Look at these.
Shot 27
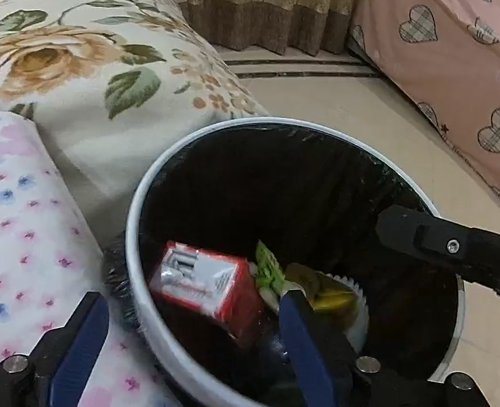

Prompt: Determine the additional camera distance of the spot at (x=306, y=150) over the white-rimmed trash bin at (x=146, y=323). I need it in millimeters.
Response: 122mm.

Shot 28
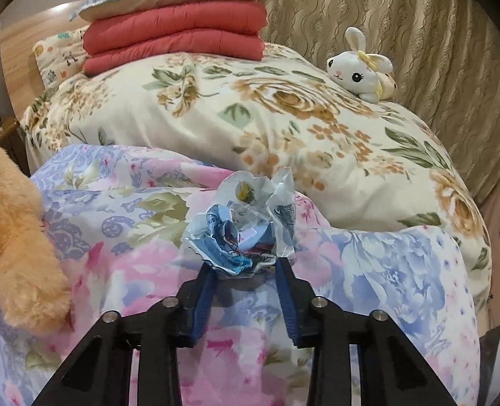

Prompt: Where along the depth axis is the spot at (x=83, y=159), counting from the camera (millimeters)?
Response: 264mm.

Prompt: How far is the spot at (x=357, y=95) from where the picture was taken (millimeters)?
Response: 451mm.

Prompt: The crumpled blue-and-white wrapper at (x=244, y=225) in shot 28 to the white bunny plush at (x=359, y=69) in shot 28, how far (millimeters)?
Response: 532mm.

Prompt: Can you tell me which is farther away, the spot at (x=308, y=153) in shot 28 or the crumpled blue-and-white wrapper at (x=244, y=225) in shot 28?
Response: The spot at (x=308, y=153) in shot 28.

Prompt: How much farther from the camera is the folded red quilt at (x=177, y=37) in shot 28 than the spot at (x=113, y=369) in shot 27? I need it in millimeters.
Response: 247mm.

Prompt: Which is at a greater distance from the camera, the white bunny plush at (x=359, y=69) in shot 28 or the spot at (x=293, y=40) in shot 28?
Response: The spot at (x=293, y=40) in shot 28.

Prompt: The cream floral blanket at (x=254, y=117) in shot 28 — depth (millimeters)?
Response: 249mm.

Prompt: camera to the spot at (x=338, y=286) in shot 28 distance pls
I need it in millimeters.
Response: 126mm.

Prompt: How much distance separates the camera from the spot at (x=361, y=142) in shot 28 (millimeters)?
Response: 275mm.

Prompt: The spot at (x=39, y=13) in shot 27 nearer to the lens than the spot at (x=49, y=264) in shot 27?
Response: No.

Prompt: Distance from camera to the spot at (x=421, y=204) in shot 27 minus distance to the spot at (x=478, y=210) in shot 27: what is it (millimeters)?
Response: -879mm.

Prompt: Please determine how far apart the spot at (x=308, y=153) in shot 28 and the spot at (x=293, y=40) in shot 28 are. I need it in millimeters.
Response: 1179mm.

